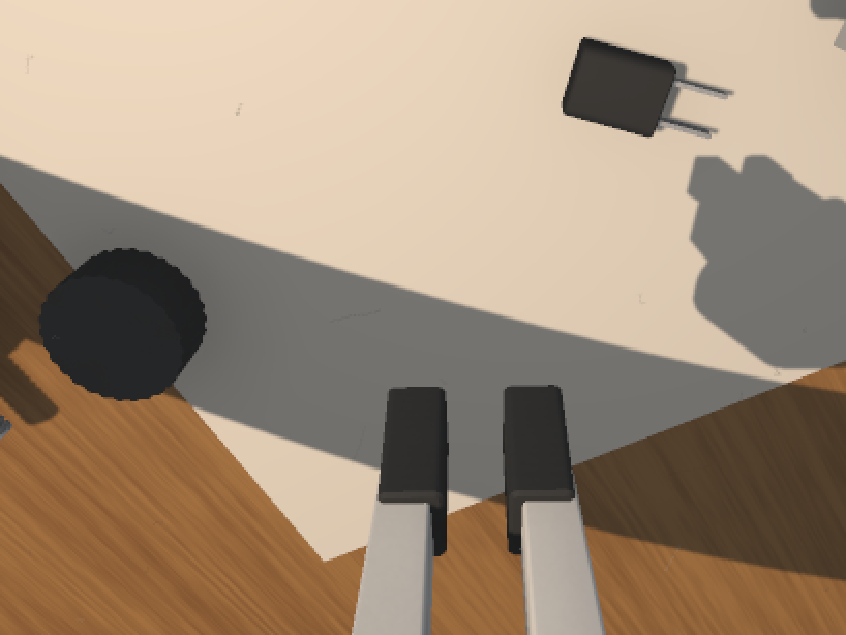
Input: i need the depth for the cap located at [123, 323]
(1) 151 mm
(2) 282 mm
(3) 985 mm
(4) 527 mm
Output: 2
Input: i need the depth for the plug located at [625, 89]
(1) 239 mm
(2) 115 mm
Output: 1
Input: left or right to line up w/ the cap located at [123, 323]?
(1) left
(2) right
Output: 1
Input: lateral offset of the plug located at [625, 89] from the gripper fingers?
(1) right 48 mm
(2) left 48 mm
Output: 1
